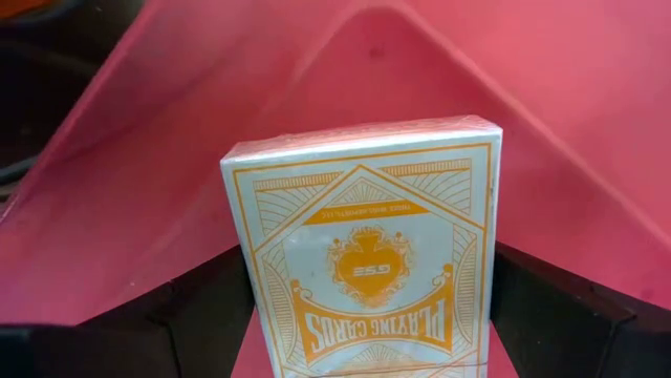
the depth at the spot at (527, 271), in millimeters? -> 79 mm
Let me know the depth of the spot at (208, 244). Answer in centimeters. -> 13.5 cm
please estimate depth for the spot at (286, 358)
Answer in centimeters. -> 9.7 cm
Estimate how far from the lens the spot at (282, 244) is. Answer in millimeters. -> 86 mm
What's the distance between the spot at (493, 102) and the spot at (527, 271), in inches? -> 2.6 in
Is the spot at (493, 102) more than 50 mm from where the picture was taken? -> Yes
